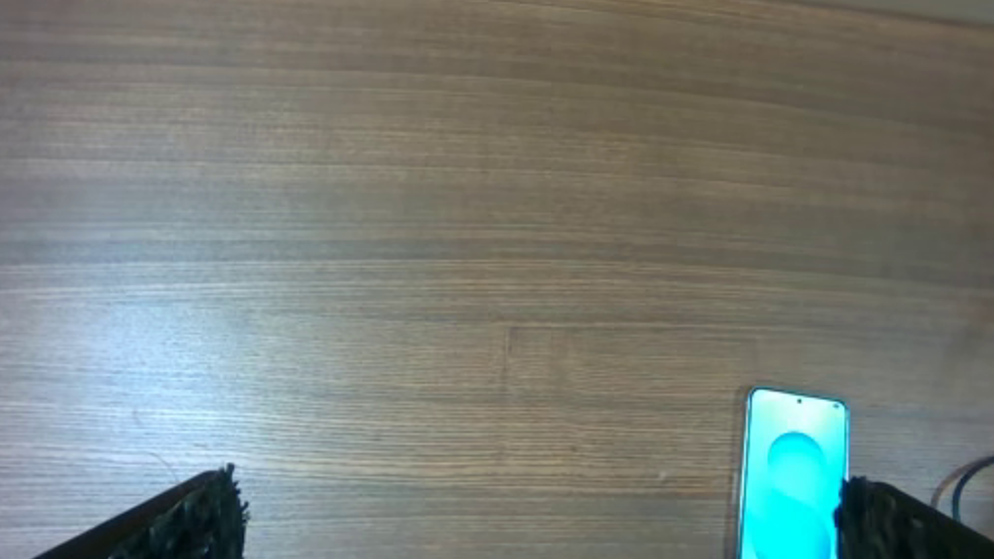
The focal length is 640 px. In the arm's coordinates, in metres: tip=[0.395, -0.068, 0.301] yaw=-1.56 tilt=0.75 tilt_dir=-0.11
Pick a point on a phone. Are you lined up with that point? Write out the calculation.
Phone: pixel (794, 471)
Spot straight below the gripper: (491, 483)
Error right in the image ≈ 0.199 m
Error up in the image ≈ 0.009 m
Image right, in the arm's axes = (cos(yaw), sin(yaw)) = (cos(-1.56), sin(-1.56)) = (0.011, -1.000)
Image up, in the arm's axes = (-sin(yaw), cos(yaw)) = (1.000, 0.011)
Move = error right × image right + error up × image up = 0.199 × (0.011, -1.000) + 0.009 × (1.000, 0.011) = (0.011, -0.199) m
New position = tip + move = (0.395, -0.068) + (0.011, -0.199) = (0.406, -0.267) m
Length of the move = √(0.011² + (-0.199)²) = 0.199 m
Lined up (within 0.02 m)? 0.199 ≥ 0.02, so no
